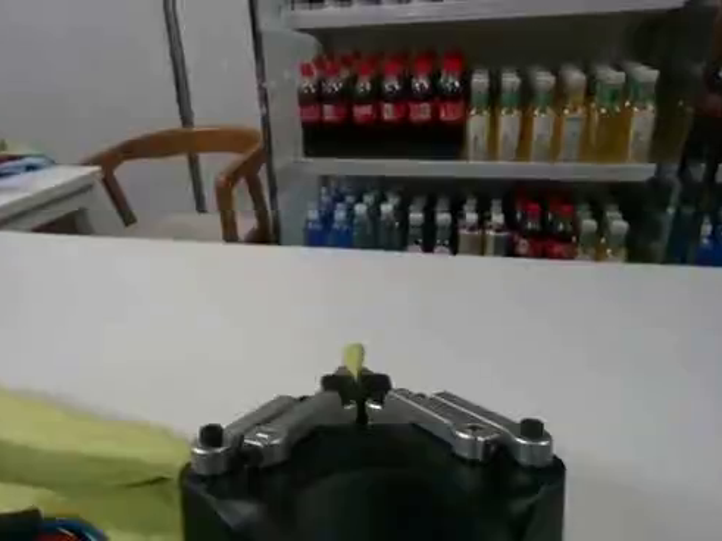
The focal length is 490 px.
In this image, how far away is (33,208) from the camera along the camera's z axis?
36.52 inches

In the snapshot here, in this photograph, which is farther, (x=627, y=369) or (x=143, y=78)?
(x=143, y=78)

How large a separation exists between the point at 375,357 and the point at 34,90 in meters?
2.38

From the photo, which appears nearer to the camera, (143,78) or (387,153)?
(387,153)

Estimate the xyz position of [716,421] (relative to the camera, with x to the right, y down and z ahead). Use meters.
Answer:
(0.233, 0.099, 0.322)

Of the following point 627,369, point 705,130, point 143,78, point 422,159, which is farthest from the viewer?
point 143,78

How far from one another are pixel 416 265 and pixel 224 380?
26.0 cm

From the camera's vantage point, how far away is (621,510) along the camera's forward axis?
0.26 m

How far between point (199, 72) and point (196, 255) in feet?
5.06

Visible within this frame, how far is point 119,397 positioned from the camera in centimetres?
36.0

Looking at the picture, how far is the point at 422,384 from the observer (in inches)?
14.42

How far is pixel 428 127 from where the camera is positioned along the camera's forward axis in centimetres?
123.8

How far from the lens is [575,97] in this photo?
113.5cm

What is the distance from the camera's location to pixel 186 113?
1.95 m

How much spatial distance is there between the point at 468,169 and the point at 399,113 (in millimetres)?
221

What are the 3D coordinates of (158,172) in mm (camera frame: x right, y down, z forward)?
(-879, -422, 2077)

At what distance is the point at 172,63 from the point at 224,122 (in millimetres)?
291

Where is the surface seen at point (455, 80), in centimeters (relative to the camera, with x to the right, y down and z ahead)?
(22.4, -45.5, 118.0)

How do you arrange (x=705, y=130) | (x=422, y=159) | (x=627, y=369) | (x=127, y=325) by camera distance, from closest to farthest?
(x=627, y=369), (x=127, y=325), (x=705, y=130), (x=422, y=159)

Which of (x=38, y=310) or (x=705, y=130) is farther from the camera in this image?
(x=705, y=130)

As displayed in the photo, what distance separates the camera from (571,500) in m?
0.27

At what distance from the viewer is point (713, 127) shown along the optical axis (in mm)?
1004

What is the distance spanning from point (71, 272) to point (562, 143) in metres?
1.07
